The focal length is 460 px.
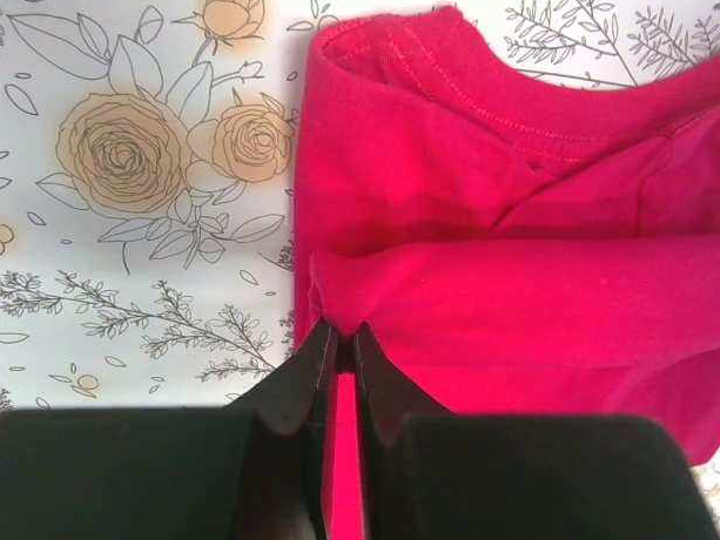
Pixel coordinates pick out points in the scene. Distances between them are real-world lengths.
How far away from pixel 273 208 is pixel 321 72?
50mm

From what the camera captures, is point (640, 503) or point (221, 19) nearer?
point (640, 503)

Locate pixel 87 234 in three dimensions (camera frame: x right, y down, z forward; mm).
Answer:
(-92, -12, 152)

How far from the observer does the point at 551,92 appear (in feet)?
0.570

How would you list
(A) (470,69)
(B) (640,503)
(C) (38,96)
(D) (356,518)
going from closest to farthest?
(B) (640,503)
(C) (38,96)
(A) (470,69)
(D) (356,518)

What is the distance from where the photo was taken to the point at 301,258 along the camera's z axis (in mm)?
171

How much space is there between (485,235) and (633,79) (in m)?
0.084

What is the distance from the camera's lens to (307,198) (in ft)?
0.528

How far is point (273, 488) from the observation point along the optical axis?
0.052 metres

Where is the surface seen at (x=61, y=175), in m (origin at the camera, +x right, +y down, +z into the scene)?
(-0.095, -0.030, 0.142)

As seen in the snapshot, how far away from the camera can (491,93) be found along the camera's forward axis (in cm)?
16.7

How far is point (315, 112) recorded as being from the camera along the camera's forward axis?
0.148 m

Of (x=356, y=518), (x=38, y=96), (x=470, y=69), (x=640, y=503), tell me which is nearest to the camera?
(x=640, y=503)

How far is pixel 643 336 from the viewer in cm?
18.1

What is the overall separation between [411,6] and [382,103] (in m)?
0.032

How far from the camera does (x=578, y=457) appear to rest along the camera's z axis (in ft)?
0.104

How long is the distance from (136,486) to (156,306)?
15.4cm

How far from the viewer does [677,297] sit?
0.585 feet

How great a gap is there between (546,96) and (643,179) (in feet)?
0.196

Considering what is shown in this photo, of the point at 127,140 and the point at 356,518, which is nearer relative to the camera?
the point at 127,140

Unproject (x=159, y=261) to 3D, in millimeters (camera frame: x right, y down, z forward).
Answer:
(-72, -3, 163)

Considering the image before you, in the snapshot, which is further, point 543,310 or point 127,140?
point 543,310

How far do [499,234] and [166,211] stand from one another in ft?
0.417
